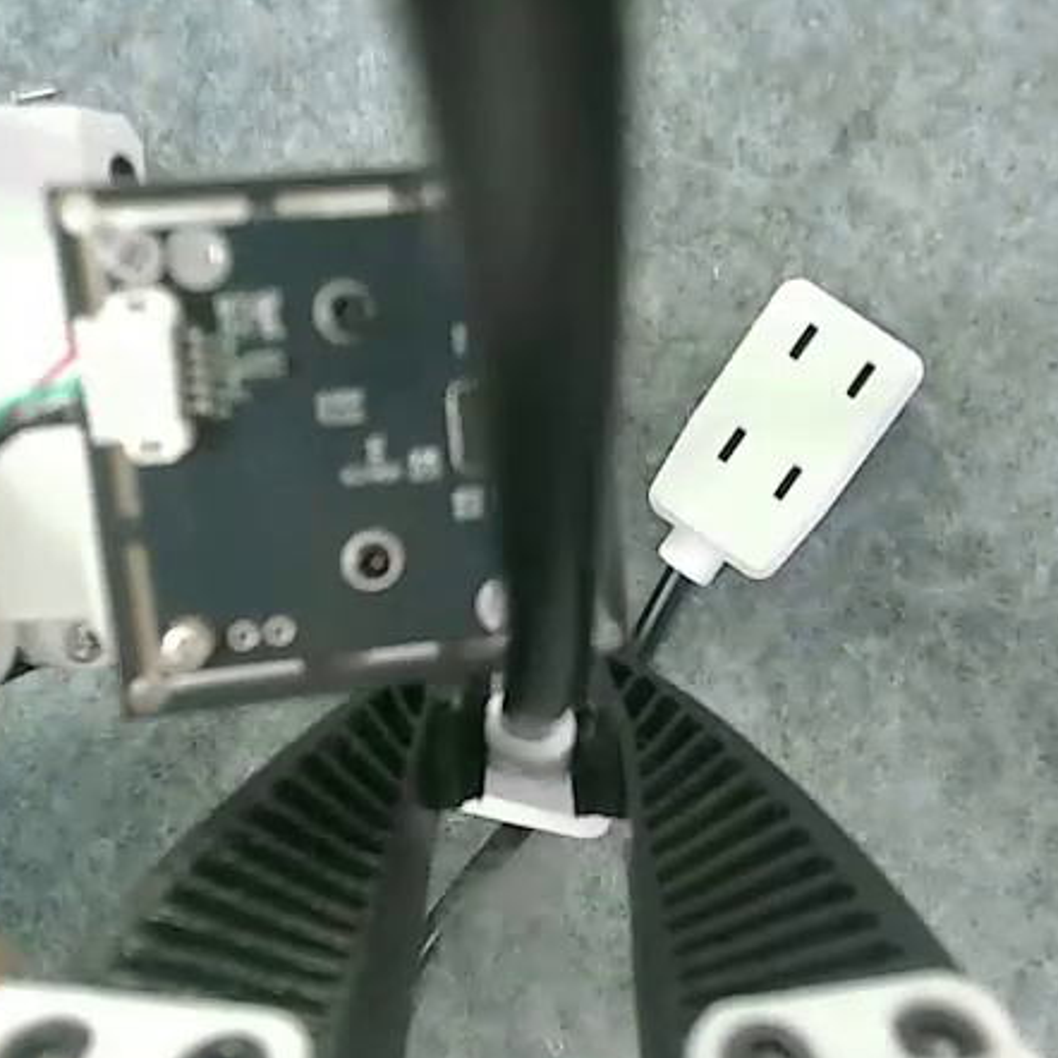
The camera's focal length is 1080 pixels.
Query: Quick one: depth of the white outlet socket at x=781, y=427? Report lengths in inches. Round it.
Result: Maybe 8 inches.
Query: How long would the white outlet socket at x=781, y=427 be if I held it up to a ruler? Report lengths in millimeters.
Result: 56 millimeters.
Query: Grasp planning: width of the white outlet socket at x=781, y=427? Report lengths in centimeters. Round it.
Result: My estimate is 3 centimeters.
